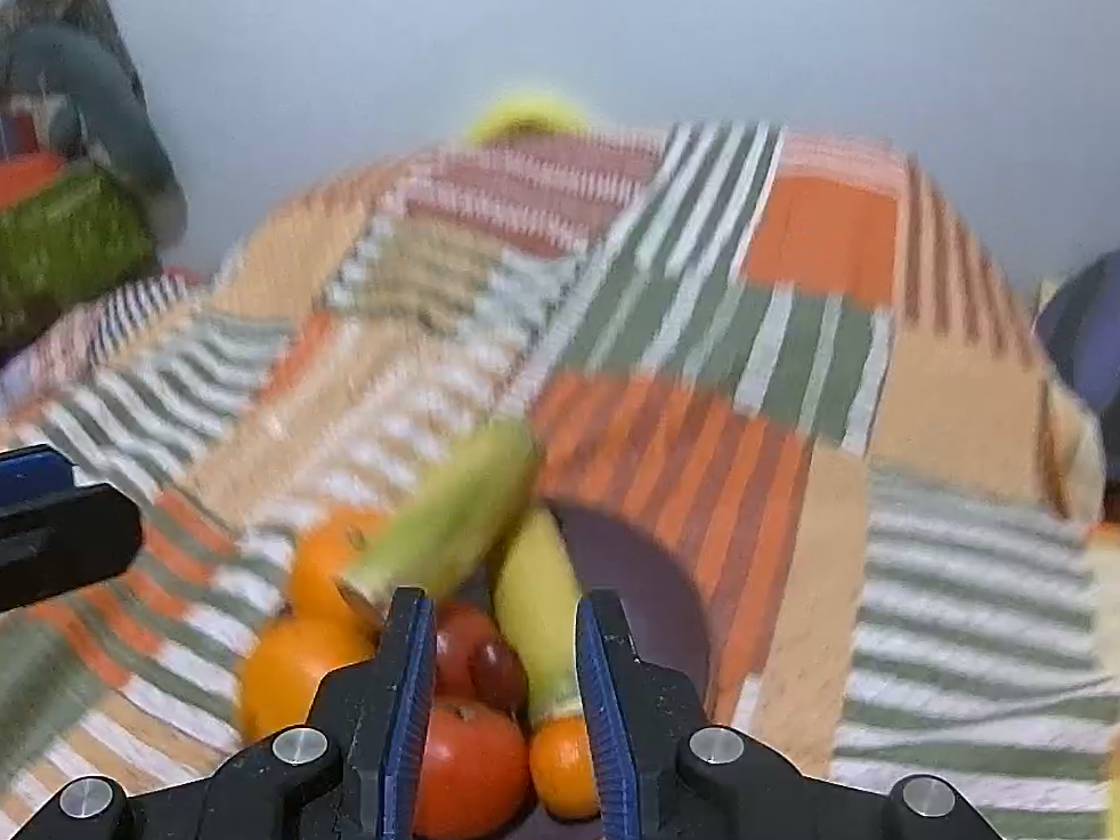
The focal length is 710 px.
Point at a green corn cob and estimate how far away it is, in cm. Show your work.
Position in the image: (451, 525)
Endpoints: (414, 490), (487, 558)
Apparent span = sqrt((487 - 414)**2 + (558 - 490)**2) = 100 px
Actual span ~ 3.7 cm
Depth = focal length * actual span / apparent span = 710 * 3.7 / 100 = 26.3 cm
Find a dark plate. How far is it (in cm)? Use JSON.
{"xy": [657, 571], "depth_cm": 28.6}
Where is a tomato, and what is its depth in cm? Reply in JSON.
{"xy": [469, 769], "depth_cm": 20.3}
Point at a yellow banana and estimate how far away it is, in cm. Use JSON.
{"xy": [537, 612], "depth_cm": 25.9}
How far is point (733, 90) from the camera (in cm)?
111.0
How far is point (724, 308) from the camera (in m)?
0.439
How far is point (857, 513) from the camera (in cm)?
30.7
